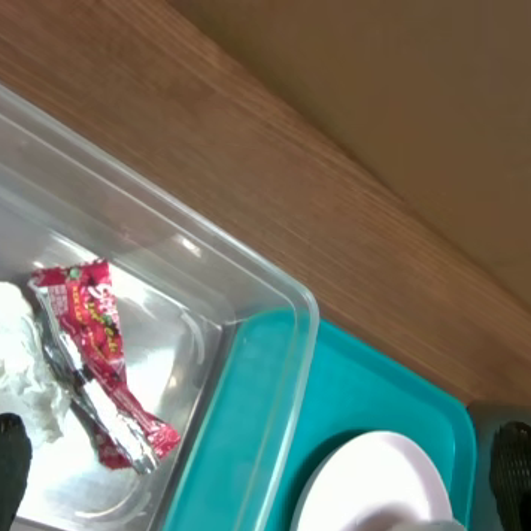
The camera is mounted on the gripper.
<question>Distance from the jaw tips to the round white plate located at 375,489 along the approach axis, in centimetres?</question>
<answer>22.2</answer>
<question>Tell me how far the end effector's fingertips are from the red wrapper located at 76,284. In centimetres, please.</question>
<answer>23.1</answer>
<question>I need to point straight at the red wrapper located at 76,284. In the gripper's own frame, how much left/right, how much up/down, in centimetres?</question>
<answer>left 11.3; down 6.6</answer>
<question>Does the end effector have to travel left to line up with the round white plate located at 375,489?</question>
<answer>No.</answer>
